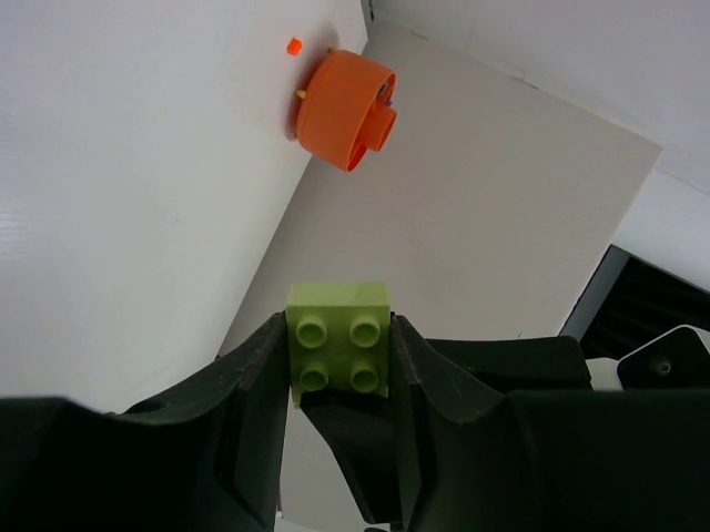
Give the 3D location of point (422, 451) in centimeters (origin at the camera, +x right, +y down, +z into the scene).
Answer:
(1.0, 2.9, 6.8)

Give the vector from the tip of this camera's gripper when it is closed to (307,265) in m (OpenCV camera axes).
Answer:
(-0.094, -0.021, 0.707)

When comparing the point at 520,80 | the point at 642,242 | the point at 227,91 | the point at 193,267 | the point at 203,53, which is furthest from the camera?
the point at 642,242

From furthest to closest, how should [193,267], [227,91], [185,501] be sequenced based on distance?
1. [193,267]
2. [227,91]
3. [185,501]

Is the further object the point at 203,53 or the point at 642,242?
the point at 642,242

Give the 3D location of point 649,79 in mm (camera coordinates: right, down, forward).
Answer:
(397, -256, 588)

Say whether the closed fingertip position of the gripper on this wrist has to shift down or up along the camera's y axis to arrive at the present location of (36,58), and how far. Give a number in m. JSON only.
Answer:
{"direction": "up", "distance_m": 0.122}

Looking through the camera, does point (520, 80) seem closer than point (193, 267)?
No

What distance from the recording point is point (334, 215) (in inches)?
33.09

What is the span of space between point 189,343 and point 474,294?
0.512 metres

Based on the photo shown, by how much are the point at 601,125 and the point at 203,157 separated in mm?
702

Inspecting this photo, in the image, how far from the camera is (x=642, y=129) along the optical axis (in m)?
0.722

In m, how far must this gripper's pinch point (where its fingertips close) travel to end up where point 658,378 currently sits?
0.146

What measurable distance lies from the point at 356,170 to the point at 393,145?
0.082 m

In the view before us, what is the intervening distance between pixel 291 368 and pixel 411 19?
0.774m

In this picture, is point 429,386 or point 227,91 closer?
point 429,386

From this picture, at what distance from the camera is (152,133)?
0.326m

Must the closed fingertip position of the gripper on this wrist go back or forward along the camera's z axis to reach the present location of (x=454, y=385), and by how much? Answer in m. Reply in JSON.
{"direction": "back", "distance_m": 0.067}

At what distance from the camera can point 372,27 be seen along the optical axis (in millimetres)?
795

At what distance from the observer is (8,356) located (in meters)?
0.296

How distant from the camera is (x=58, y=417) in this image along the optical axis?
0.124ft

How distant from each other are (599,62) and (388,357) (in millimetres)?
656

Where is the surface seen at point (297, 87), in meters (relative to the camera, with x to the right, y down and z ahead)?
(-0.078, -0.229, 0.551)

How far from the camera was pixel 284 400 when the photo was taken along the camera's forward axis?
0.127 meters

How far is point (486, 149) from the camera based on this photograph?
0.799 metres

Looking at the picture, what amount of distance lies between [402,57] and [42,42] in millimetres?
687

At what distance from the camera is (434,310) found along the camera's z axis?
0.842m
